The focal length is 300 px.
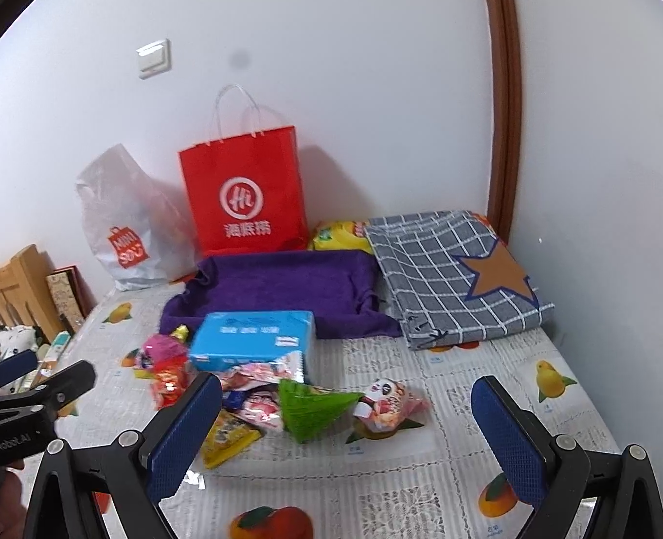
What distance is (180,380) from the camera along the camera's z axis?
30.6 cm

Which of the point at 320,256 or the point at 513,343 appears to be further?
the point at 320,256

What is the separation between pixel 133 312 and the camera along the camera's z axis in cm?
50.7

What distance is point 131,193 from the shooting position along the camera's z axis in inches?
18.61

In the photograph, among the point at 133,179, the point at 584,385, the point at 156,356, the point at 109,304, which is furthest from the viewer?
the point at 109,304

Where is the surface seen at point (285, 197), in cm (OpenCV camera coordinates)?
(-8.5, -13.2, 53.8)

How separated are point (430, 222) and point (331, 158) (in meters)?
0.250

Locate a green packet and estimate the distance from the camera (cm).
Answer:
[313,405], 27.1 cm

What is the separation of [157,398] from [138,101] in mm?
646

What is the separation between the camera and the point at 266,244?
59.0cm

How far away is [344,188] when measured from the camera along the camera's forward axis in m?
0.654

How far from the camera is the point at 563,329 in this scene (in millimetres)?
457

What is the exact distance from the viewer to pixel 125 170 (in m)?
0.459

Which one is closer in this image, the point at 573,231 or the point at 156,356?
the point at 156,356

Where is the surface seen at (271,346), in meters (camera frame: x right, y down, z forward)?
(-0.071, 0.088, 0.337)

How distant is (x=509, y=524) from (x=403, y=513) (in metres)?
0.108

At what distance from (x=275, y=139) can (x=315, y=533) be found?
0.549m

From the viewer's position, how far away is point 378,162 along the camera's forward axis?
62.6cm

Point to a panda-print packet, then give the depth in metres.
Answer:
(388, 405), 0.251 metres
